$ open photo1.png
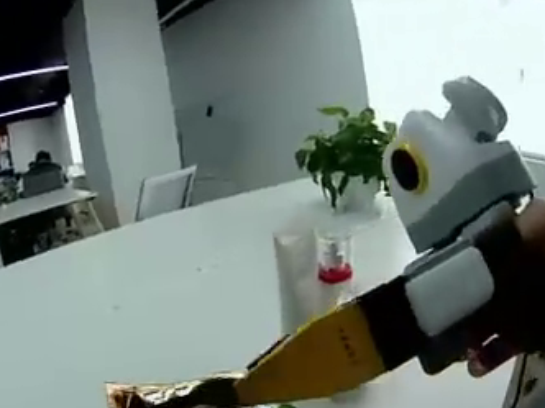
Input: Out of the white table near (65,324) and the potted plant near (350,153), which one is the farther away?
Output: potted plant
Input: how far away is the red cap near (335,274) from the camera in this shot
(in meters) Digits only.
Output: 0.36
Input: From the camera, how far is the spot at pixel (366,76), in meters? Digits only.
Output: 2.53
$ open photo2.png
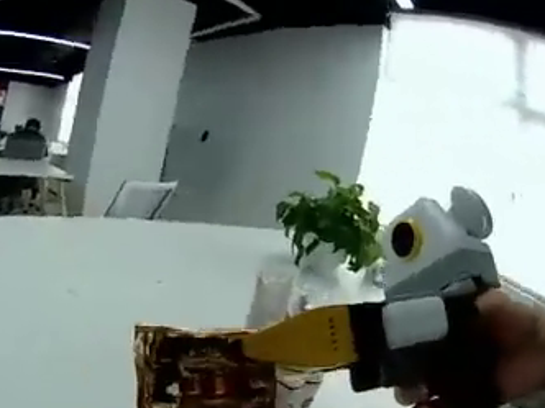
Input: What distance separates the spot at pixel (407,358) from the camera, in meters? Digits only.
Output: 0.15
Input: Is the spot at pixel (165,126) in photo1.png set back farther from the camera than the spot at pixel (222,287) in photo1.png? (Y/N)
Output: Y
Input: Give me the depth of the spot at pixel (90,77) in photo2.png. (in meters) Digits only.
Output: 2.73
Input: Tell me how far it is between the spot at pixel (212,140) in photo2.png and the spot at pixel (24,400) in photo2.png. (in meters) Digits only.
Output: 3.51
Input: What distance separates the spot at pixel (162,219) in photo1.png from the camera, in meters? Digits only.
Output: 1.21
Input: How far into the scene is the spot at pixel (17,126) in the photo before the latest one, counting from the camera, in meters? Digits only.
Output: 4.93
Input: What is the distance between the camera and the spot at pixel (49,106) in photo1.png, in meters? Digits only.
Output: 5.23
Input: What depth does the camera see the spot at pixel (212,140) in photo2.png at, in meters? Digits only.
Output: 3.63
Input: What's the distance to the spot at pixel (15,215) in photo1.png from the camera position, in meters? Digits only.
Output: 1.95
